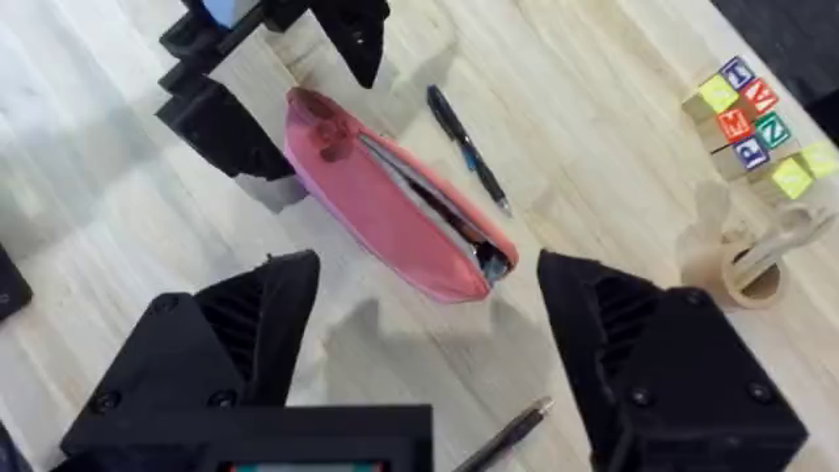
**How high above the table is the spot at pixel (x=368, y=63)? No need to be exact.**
3 inches

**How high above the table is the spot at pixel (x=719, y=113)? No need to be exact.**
1 inch

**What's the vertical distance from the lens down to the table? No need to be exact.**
17 inches

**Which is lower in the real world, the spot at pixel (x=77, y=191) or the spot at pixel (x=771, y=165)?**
The spot at pixel (x=77, y=191)

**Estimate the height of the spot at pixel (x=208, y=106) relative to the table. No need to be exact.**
6 inches

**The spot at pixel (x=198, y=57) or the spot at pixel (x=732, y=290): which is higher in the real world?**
The spot at pixel (x=198, y=57)

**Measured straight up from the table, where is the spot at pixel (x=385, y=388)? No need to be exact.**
0 inches

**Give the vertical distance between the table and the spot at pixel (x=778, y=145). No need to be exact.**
1 inch

